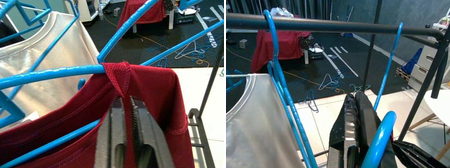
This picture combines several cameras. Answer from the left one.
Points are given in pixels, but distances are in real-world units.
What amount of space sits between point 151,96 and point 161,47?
4.469ft

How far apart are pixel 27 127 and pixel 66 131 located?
32 millimetres

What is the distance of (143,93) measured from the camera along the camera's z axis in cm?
11.7

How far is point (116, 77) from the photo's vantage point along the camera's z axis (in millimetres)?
97

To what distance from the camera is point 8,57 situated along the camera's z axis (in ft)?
0.98

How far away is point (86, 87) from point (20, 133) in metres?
0.07

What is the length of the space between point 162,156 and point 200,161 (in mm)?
824

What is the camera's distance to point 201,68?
1.08 metres

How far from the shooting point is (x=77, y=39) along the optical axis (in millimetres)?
390

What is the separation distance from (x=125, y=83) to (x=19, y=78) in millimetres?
67

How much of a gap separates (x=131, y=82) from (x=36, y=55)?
11.90 inches

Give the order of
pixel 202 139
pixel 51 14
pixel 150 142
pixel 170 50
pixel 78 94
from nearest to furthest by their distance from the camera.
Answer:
pixel 150 142
pixel 78 94
pixel 170 50
pixel 51 14
pixel 202 139

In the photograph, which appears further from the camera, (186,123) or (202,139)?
(202,139)

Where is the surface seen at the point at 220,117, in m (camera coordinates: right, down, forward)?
(0.616, 0.202, 0.805)

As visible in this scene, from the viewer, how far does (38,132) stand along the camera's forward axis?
11.4cm

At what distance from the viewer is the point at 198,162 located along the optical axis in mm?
684

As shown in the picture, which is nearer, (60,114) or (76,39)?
(60,114)

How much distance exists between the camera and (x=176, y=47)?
207 mm

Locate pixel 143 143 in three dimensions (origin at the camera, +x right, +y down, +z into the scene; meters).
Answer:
(0.015, 0.029, 0.067)

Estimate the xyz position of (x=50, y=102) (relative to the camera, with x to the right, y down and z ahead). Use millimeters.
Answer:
(-166, 54, 377)

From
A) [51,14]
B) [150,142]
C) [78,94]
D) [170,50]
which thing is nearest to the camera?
[150,142]

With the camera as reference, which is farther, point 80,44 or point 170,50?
point 80,44

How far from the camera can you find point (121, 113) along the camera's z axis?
8.1cm
